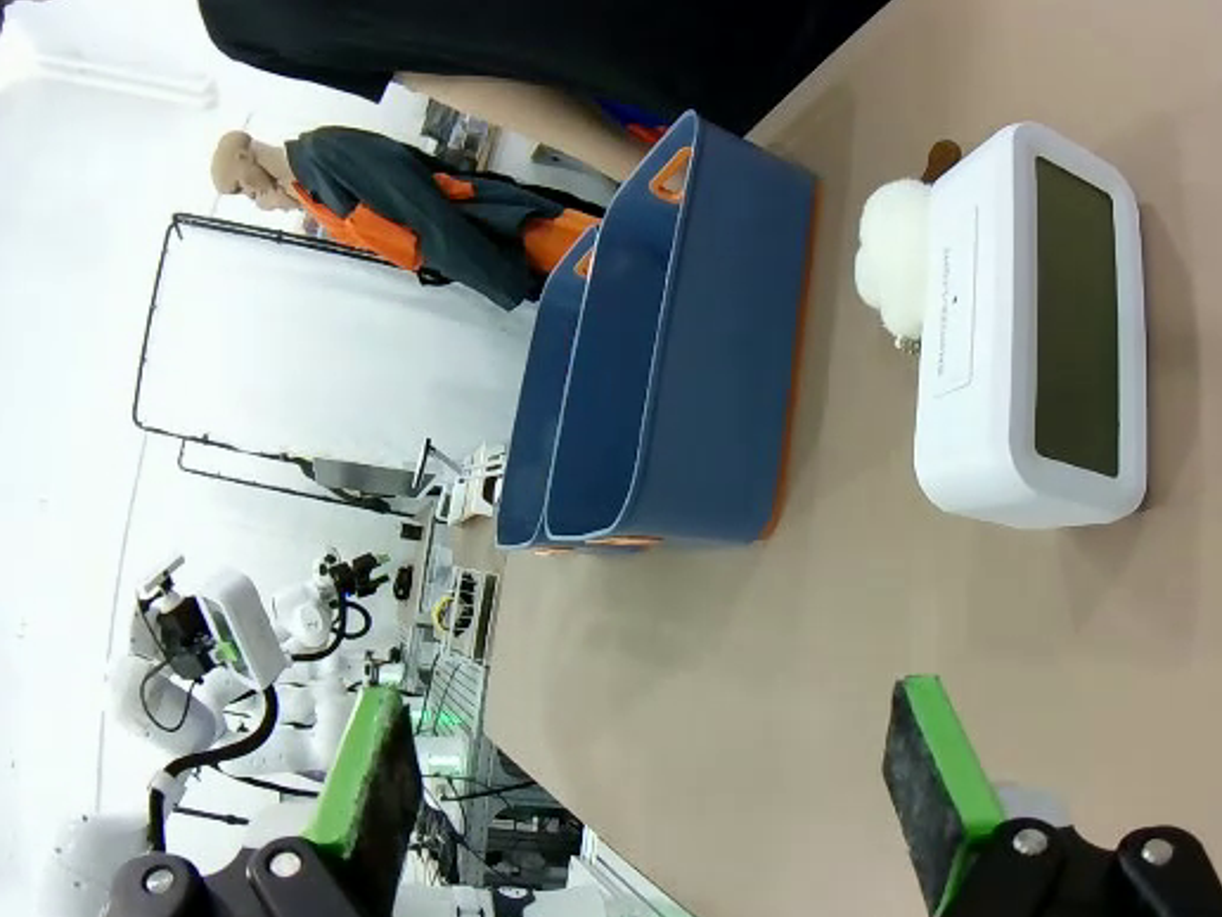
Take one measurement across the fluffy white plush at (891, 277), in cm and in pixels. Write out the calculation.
Physical span ~ 7.1 cm
Endpoints: (890, 330), (893, 183)
Span in pixels = sqrt((893 - 890)**2 + (330 - 183)**2) = 147 px
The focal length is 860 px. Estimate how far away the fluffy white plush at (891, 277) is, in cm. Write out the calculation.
Depth = focal length * physical span / span in pixels = 860 * 7.1 / 147 = 41.5 cm
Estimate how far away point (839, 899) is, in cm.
37.6
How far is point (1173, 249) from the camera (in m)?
0.281
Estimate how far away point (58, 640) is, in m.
3.004
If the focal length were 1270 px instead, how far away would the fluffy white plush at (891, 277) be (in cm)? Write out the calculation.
Depth = focal length * physical span / span in pixels = 1270 * 7.1 / 147 = 61.3 cm
